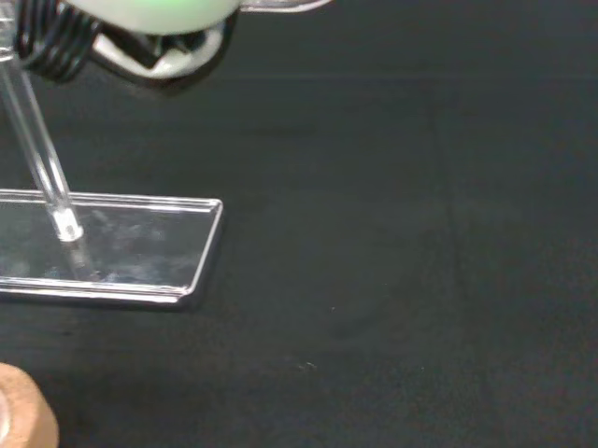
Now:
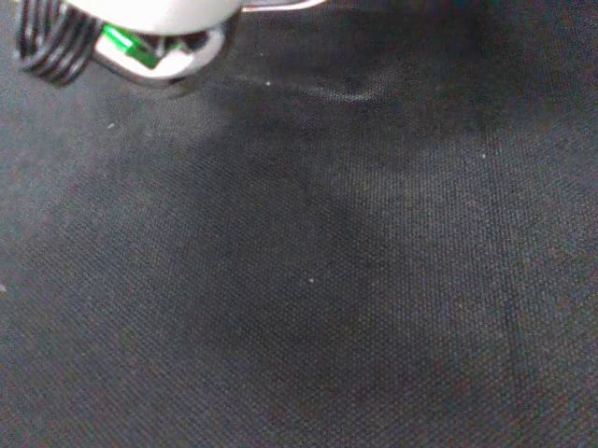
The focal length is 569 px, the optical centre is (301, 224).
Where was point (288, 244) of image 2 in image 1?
[416, 350]
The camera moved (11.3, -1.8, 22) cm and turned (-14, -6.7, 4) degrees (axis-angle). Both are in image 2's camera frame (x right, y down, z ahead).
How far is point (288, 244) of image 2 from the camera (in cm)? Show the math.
Match in image 1: (416, 350)
Lens distortion: small
With the camera's turn undone = (416, 350) rotated by (14, 6.7, -4) degrees = (488, 200)
Disparity in x = 488 - 288 = 200 px
Pixels from centre = 488 - 301 = 187 px
Depth = (focal length · move right - pixels from centre · move ahead) / disparity = (569 · 11.3 - 187 · 22) / 200 = (6429.7 - 4114) / 200 = 2315.7 / 200 = 11.6 cm
